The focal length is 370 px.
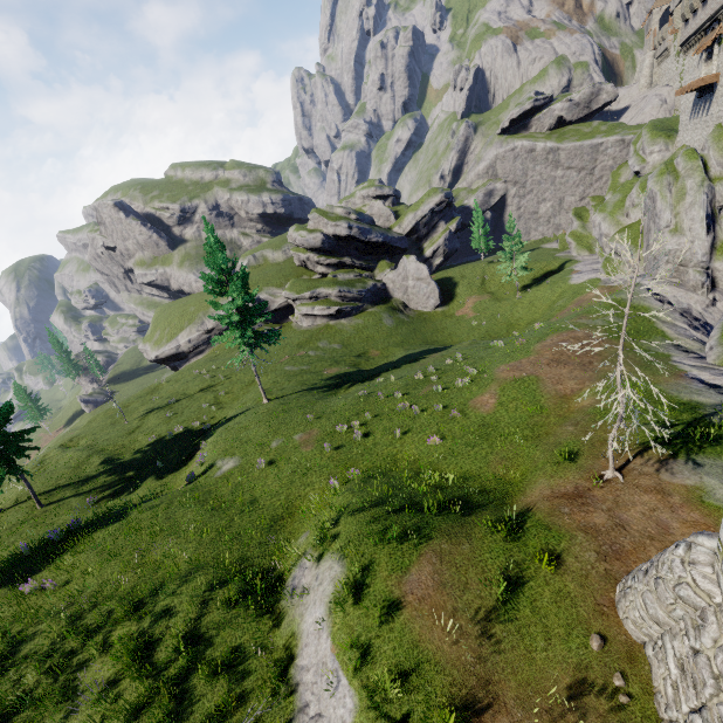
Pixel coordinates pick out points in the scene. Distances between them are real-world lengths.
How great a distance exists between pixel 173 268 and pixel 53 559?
207 feet

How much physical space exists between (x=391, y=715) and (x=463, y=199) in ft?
249

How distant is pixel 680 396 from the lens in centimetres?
1694

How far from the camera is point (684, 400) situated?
54.2 feet

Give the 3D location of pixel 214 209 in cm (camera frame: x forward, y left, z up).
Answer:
(7377, 2898, 2992)

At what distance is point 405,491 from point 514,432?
6735mm

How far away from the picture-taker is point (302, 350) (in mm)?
47151

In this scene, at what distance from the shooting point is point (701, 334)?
24777 millimetres

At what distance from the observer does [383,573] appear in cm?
1155

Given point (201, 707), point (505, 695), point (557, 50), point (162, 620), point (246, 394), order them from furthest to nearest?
point (557, 50) → point (246, 394) → point (162, 620) → point (201, 707) → point (505, 695)

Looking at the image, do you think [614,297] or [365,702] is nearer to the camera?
[365,702]

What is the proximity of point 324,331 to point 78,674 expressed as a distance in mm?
42592

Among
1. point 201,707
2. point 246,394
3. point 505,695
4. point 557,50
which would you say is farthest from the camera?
point 557,50

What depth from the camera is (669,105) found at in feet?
188

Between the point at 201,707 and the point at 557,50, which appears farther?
the point at 557,50

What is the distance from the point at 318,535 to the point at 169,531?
912 centimetres

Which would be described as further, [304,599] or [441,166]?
[441,166]

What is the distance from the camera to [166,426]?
35645mm

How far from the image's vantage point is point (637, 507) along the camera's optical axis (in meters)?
11.8

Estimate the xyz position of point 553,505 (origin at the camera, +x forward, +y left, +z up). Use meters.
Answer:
(12.80, -6.57, -4.93)

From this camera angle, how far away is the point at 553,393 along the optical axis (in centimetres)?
2046

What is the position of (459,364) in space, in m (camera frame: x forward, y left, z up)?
(30.75, -8.02, -0.23)

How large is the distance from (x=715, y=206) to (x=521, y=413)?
2483 centimetres
